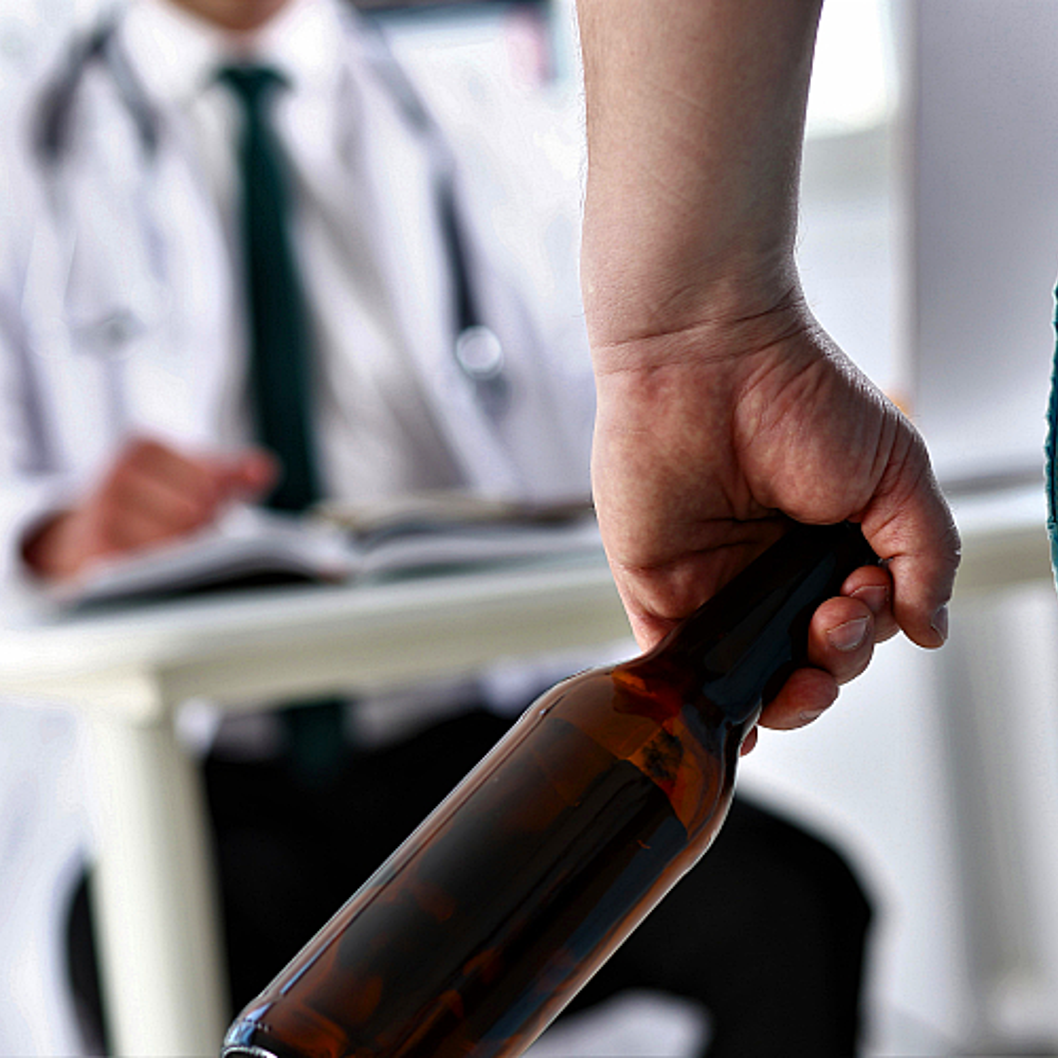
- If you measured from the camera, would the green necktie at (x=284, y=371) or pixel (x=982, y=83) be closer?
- Pixel (x=982, y=83) is closer.
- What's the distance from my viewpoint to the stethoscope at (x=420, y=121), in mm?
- Estimated at 1758 mm.
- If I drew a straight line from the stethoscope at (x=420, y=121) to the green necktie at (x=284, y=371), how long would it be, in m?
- Approximately 0.253 m.
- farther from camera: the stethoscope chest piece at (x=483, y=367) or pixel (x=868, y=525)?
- The stethoscope chest piece at (x=483, y=367), I'd say.
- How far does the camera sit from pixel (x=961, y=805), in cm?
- 193.8 cm or so.
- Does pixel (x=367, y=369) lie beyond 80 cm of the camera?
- Yes
